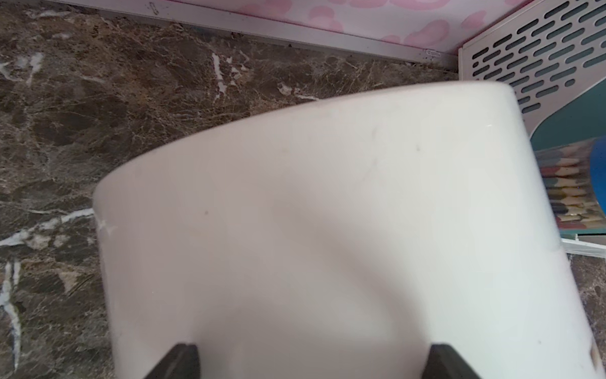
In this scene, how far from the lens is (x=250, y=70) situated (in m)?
0.33

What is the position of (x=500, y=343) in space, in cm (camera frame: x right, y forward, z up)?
(5.3, 9.1, -3.8)

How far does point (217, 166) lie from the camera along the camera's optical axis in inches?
3.65

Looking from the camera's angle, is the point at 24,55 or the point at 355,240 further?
the point at 24,55

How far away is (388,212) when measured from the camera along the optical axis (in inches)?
3.53

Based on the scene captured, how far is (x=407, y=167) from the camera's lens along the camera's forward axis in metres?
0.09

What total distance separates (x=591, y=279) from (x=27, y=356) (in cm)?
68.8

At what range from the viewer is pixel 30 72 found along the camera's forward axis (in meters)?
0.27

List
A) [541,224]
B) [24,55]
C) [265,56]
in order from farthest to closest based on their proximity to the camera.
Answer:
[265,56]
[24,55]
[541,224]

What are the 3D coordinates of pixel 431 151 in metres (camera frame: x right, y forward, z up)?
(0.036, 0.094, 0.010)

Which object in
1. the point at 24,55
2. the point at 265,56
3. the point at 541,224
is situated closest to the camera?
the point at 541,224

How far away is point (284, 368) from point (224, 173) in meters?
0.05

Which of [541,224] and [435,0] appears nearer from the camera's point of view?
[541,224]

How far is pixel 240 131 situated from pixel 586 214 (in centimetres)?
28.2

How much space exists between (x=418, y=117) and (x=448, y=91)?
1.4cm

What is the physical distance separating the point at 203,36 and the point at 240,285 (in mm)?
289

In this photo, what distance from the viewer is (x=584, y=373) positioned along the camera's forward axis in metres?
0.10

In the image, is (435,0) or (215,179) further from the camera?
(435,0)

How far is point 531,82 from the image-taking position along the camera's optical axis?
0.37 meters

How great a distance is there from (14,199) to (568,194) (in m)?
0.41

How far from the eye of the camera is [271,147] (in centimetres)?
9.0

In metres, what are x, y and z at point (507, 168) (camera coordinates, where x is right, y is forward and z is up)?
(0.065, 0.105, 0.006)

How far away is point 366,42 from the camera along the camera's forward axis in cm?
40.0
